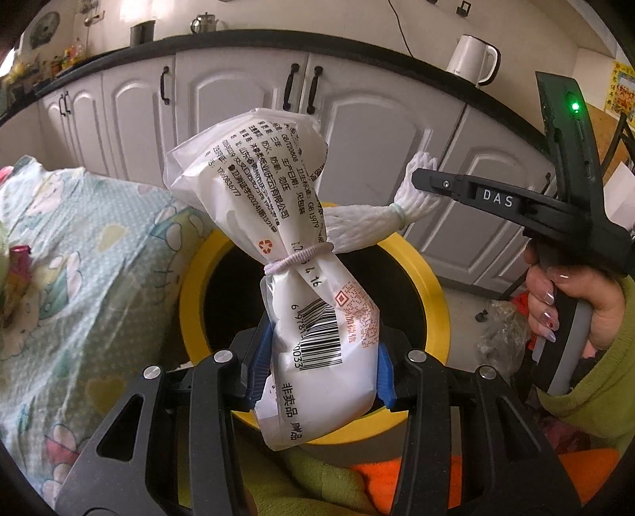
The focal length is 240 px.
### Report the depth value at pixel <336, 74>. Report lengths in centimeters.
45.2

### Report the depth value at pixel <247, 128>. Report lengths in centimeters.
9.5

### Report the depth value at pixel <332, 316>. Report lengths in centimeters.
9.1

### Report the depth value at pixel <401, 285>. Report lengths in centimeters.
29.0

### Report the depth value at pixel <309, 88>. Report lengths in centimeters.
48.8

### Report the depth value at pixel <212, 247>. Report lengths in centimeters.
23.4

